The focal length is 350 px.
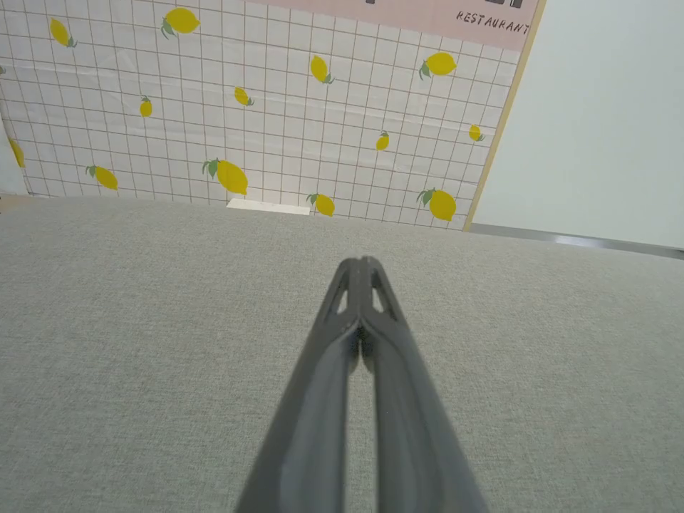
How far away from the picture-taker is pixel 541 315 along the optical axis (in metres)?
0.340

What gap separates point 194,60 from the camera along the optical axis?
0.803 m

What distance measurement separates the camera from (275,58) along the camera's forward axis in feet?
2.639

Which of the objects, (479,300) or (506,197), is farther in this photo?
(506,197)

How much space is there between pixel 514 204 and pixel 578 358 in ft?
3.365

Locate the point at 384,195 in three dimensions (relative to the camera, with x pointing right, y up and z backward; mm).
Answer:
(119, 175, -995)

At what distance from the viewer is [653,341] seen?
328 millimetres

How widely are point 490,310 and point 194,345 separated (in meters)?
0.263

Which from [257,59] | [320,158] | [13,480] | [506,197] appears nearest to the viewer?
[13,480]

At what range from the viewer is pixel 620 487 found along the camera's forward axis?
0.693 ft

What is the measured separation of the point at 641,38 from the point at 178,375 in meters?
1.376

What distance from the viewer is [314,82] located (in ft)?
2.733

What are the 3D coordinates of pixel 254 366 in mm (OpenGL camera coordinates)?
(-63, -78, -254)

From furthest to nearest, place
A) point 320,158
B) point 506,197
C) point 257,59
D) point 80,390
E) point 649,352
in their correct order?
1. point 506,197
2. point 320,158
3. point 257,59
4. point 649,352
5. point 80,390

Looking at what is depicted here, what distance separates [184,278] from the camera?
1.067 feet

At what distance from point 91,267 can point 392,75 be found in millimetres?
757

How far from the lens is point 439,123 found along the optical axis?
0.886 metres

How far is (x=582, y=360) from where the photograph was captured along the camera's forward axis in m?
0.296

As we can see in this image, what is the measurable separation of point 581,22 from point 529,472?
3.857 ft

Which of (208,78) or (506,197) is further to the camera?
(506,197)

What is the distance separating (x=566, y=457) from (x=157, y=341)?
293mm

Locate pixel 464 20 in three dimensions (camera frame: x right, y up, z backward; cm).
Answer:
(27.8, 53.6, -76.4)

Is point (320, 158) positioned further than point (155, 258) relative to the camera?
Yes
